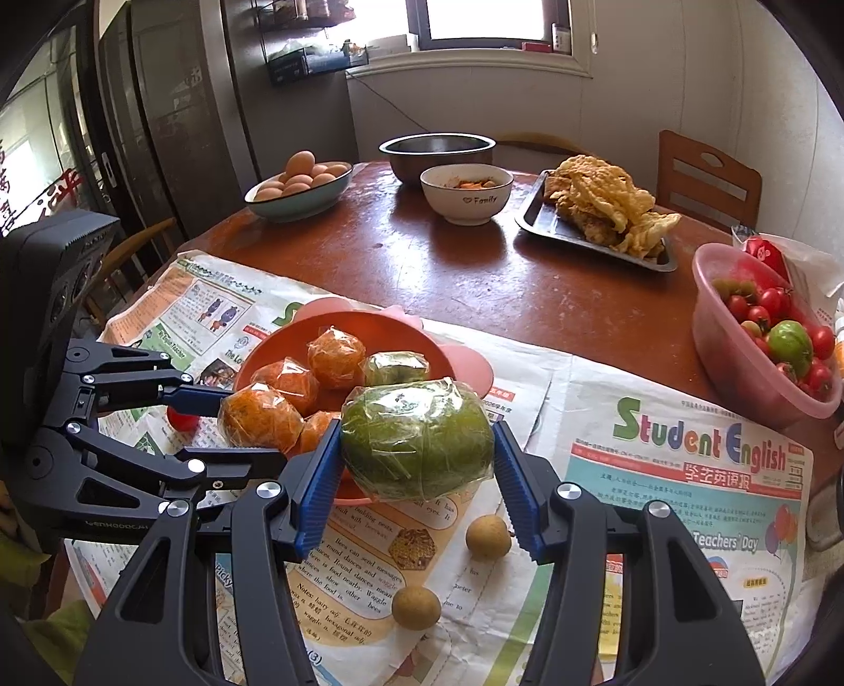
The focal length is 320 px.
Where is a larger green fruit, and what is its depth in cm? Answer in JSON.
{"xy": [420, 439], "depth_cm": 9.5}
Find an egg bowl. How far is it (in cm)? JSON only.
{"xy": [300, 206], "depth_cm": 41.3}
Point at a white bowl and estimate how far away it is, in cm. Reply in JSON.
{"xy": [464, 208], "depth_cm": 33.9}
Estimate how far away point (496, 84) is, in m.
0.823
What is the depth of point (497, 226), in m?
0.371
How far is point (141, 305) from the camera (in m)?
0.341
